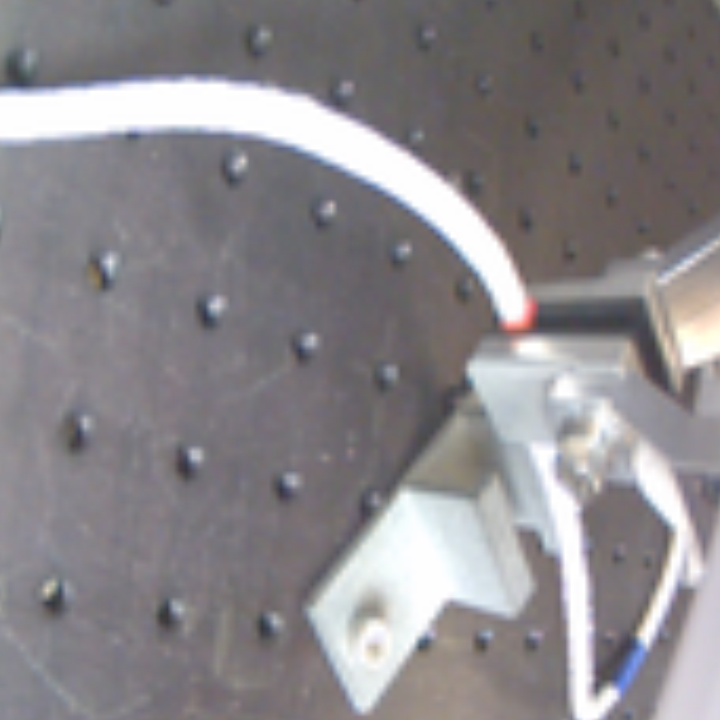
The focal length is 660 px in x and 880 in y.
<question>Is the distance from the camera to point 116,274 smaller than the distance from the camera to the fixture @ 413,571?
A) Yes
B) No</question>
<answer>A)</answer>
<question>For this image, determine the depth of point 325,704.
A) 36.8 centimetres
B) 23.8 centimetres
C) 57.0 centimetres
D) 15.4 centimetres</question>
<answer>D)</answer>
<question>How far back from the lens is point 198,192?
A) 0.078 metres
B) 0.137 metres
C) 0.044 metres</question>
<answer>B)</answer>
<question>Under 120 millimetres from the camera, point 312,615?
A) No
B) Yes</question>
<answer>A)</answer>
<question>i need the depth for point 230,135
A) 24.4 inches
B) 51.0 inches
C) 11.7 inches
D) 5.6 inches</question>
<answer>D)</answer>
